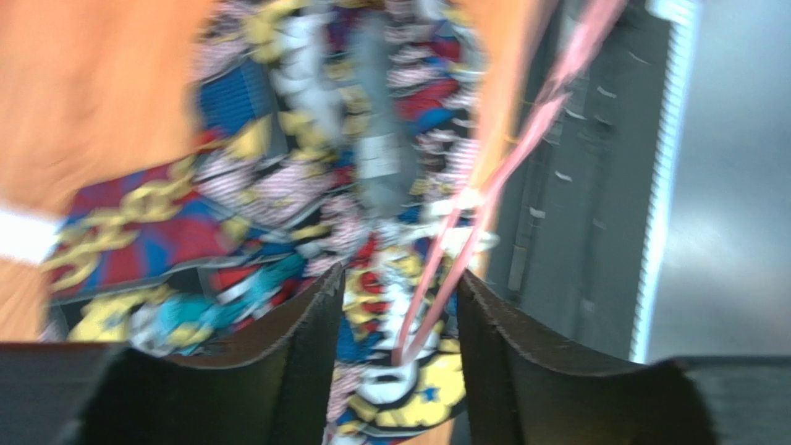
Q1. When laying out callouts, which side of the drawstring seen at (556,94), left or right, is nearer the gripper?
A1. Left

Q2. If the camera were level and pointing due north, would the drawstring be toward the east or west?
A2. East

